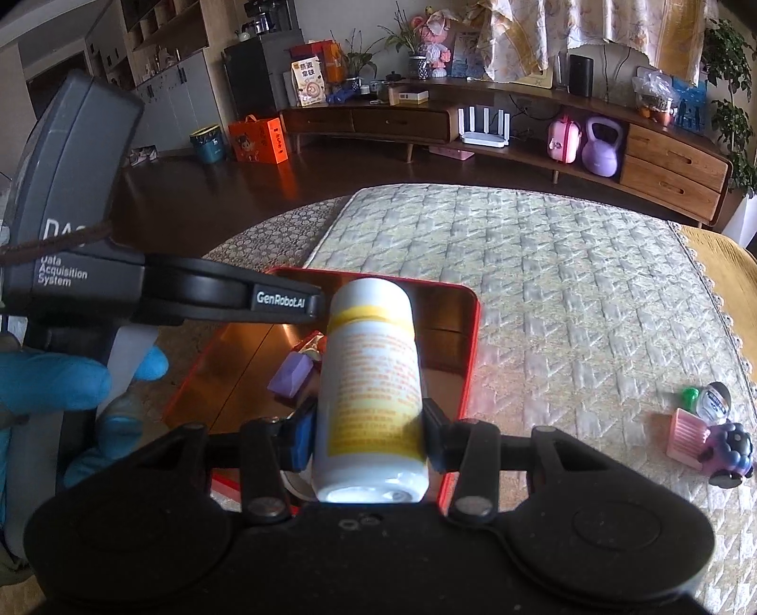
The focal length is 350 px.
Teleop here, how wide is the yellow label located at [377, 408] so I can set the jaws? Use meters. Roughly 0.028 meters
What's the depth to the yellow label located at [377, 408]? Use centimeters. Roughly 10.9 centimeters
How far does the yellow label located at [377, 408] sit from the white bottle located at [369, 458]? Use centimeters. Roughly 1.7 centimeters
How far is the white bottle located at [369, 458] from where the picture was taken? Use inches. Roughly 3.8 inches
